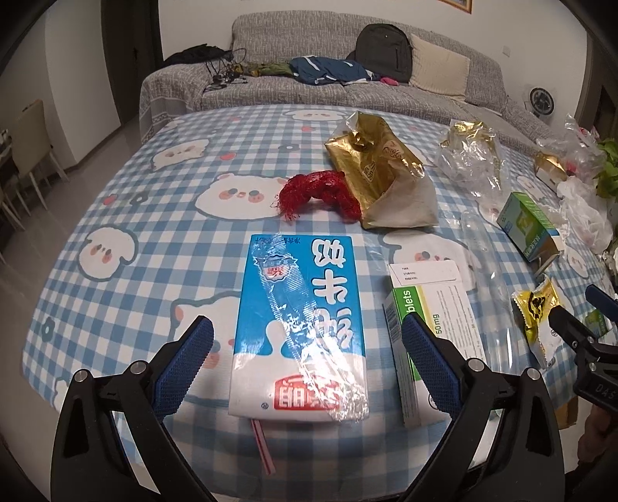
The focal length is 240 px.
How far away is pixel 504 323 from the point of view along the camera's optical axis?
15.1 centimetres

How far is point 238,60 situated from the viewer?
1.020 m

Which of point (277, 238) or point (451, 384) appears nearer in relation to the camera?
point (451, 384)

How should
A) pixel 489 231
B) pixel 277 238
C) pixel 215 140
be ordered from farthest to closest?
1. pixel 215 140
2. pixel 489 231
3. pixel 277 238

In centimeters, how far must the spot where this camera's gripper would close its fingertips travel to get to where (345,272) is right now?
3.3

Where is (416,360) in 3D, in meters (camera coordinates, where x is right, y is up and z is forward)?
(0.050, -0.049, 0.092)

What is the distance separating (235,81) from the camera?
2.931 feet

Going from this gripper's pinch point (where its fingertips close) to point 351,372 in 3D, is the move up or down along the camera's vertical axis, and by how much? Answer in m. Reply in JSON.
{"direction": "down", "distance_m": 0.021}

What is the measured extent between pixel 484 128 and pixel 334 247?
0.965 ft

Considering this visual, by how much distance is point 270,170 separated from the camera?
273 mm

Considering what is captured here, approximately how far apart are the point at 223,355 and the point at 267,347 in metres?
0.054

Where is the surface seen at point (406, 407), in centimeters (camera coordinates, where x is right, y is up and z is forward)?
(6.1, -9.3, 11.3)

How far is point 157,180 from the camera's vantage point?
26.8 cm

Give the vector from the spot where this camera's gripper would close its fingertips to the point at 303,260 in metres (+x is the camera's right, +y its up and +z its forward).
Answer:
(-0.001, 0.031, 0.007)

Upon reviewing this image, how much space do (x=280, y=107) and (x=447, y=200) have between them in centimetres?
39.3

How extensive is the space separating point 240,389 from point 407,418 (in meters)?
0.100

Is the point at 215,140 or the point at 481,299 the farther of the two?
the point at 215,140

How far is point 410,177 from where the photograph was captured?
0.554ft

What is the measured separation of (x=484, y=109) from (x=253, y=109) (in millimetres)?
1636

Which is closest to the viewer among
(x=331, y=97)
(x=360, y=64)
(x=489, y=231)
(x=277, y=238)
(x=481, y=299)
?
(x=277, y=238)

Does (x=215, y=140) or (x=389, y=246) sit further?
(x=215, y=140)

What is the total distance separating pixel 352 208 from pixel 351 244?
0.077m

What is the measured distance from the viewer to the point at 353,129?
271mm

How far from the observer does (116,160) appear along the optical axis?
157.8 centimetres

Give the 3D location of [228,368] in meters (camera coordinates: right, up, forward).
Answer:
(-0.050, -0.074, 0.135)

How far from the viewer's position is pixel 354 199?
0.707 feet

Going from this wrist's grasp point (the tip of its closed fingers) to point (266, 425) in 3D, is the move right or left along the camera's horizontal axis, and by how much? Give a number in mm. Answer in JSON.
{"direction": "left", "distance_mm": 24}
